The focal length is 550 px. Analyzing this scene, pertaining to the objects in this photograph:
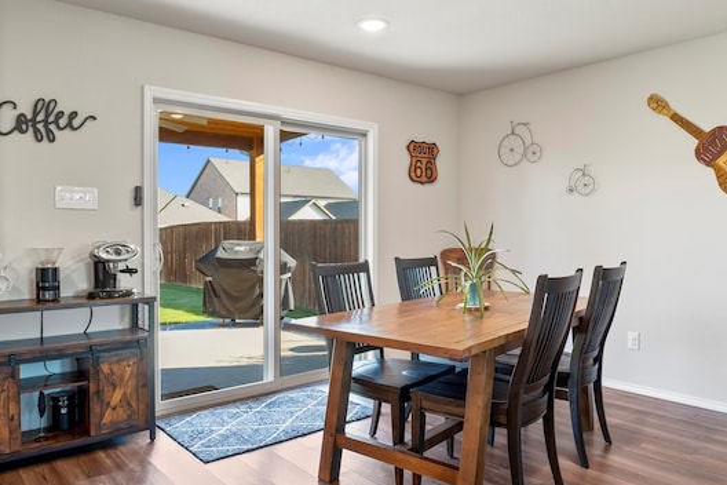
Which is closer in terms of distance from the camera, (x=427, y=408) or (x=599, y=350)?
(x=427, y=408)

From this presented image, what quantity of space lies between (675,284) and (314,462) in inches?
105

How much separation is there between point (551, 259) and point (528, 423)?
2400mm

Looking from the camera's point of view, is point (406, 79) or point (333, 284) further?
point (406, 79)

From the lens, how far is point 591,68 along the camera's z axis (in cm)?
414

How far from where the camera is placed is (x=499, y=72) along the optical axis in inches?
172

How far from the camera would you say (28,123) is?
2.96m

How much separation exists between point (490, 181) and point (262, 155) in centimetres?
209

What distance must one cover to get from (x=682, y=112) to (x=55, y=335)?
4085 millimetres

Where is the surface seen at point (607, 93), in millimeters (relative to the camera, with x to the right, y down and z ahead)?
(1812, -1107, 4055)

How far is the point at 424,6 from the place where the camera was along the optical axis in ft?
10.1

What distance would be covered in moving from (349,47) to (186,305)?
6.74ft

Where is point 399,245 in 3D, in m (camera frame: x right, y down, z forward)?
(0.31, 0.03, 4.69)

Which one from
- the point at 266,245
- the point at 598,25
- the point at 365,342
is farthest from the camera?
the point at 266,245

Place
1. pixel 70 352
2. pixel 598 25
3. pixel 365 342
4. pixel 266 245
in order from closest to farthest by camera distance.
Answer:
pixel 365 342, pixel 70 352, pixel 598 25, pixel 266 245

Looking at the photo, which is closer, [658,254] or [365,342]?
[365,342]

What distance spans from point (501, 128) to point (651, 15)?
1.72 m

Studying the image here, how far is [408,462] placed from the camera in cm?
229

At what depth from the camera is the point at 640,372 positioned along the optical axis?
12.7 ft

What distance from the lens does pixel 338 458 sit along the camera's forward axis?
2.57m

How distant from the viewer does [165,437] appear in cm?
311

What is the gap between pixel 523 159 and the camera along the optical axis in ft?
15.1

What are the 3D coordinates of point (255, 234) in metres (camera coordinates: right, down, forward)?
(-0.76, -0.05, 3.93)
